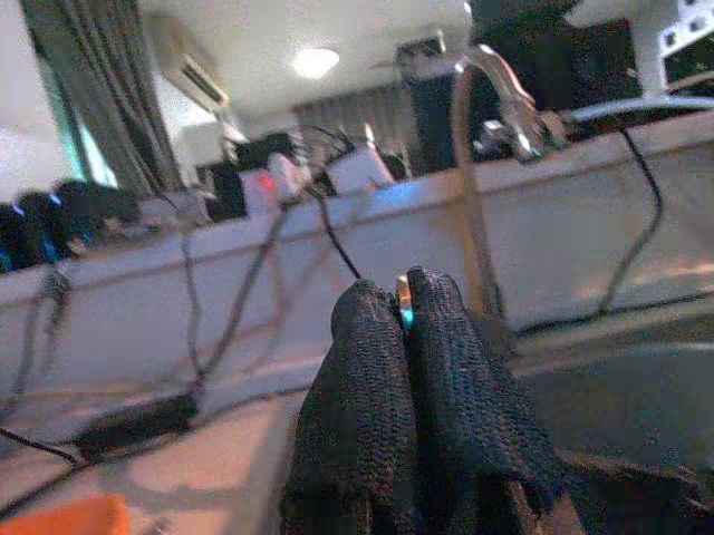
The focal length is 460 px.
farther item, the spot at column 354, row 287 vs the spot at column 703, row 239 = the spot at column 703, row 239
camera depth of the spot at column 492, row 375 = 0.067m
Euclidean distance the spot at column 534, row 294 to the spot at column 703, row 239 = 0.222m
